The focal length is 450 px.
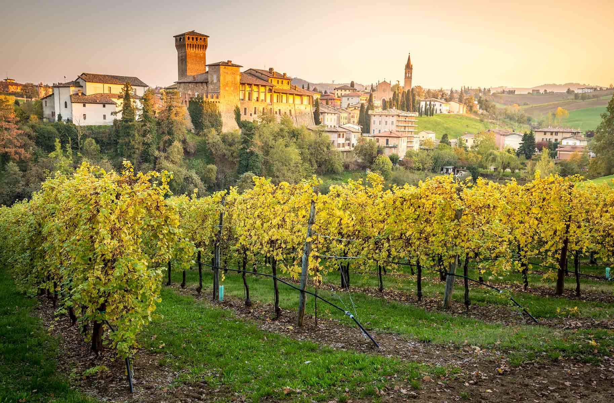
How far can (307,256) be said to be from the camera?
615 inches

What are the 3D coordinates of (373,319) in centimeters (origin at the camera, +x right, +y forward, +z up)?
(255, 1720, -454)

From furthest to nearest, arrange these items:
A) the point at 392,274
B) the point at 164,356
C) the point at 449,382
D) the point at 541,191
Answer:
the point at 392,274 → the point at 541,191 → the point at 164,356 → the point at 449,382

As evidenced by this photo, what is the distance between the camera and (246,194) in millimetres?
21688

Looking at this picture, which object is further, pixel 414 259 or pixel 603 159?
pixel 603 159

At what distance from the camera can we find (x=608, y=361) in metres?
12.0

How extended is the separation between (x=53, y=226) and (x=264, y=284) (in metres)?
15.2

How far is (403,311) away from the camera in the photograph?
730 inches

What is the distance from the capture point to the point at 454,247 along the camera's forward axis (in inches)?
682

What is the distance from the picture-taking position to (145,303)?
11.1 metres

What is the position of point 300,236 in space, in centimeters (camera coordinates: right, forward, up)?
(-23, 1700, -132)

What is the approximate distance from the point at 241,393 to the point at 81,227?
221 inches

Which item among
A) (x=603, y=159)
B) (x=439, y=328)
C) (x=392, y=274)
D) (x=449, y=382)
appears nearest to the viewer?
(x=449, y=382)

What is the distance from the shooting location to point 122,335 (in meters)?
10.9

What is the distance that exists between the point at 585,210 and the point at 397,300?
9344 mm

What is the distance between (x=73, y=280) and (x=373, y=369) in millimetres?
8120

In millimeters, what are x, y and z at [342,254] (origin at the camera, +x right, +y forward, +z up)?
(1786, 22719, -2662)

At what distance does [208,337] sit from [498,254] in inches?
431

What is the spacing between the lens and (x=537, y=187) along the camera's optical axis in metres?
19.9

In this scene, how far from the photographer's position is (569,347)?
12.8 meters

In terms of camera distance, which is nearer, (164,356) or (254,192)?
(164,356)

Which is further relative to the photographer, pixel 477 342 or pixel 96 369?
pixel 477 342

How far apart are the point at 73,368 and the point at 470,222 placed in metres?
14.2
